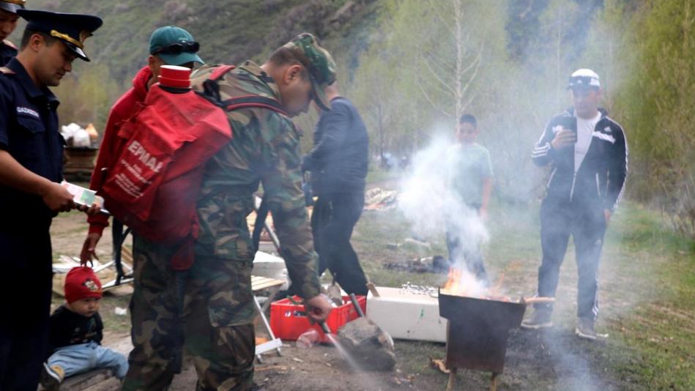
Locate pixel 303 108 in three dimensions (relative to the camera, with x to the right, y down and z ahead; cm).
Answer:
(-21, -43, 321)

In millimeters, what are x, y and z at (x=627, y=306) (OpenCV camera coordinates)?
(3518, 1395, 8145)

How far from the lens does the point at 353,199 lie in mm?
6383

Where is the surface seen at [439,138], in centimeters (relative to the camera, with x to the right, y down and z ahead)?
(380, -233, 2694)

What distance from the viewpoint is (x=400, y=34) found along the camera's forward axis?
2728 cm

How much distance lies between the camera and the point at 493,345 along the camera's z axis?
14.5ft

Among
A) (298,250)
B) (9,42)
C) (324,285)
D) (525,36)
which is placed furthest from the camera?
(525,36)

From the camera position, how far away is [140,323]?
9.84ft

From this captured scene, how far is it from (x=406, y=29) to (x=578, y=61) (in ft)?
26.2

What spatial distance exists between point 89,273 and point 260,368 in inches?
68.1

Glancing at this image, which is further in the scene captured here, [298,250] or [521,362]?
[521,362]

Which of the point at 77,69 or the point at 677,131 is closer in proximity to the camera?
the point at 677,131

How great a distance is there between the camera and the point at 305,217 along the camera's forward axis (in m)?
3.02

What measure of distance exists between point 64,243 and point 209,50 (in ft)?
168

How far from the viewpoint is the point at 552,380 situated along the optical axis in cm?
529

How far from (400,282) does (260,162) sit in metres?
5.98

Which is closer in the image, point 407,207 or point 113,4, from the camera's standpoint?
point 407,207

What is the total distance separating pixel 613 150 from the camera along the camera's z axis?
618cm

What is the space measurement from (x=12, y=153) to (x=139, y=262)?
0.74m

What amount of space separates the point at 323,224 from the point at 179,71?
3889 mm

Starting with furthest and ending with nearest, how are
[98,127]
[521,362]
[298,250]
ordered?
[98,127] > [521,362] > [298,250]

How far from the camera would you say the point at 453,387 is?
500cm

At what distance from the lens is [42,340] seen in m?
3.16
